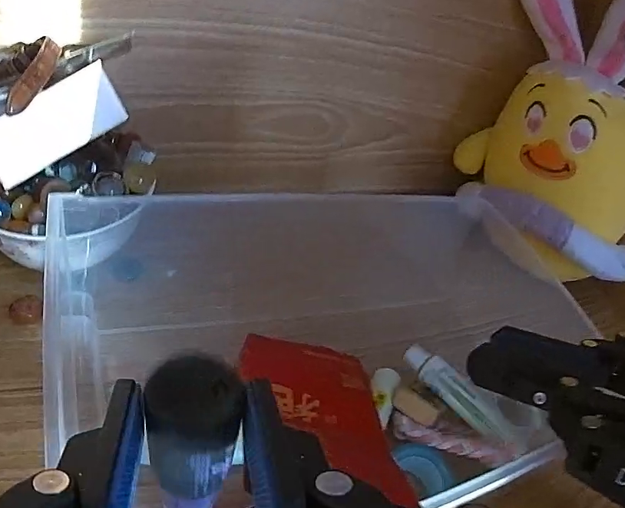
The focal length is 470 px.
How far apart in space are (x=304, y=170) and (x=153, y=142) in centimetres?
12.3

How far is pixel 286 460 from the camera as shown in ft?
0.276

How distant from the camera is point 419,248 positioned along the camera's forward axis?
0.294 m

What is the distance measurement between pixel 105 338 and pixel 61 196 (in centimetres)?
8.1

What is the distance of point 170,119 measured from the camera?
0.973 ft

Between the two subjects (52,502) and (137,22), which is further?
(137,22)

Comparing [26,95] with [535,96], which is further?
[535,96]

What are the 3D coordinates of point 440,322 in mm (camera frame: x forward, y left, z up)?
(306, -87, -44)

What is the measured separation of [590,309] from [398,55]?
10.84 inches

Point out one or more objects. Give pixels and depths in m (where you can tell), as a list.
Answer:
- red packet (313, 409): 0.170 m
- white tube (448, 386): 0.232 m
- dark-capped bottle (194, 417): 0.107 m
- yellow plush chick (574, 179): 0.315 m
- tape roll (424, 466): 0.198 m
- clear plastic bin (75, 271)

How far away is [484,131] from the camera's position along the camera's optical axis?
1.357 ft

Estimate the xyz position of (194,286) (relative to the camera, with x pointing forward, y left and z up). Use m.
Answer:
(0.244, 0.062, -0.017)

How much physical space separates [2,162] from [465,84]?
1.189 ft

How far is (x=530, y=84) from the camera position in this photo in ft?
1.158

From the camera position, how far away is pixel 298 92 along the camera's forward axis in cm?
32.7

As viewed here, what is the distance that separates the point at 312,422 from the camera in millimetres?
162

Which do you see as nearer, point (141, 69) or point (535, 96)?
point (141, 69)

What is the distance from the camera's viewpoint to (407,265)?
300mm
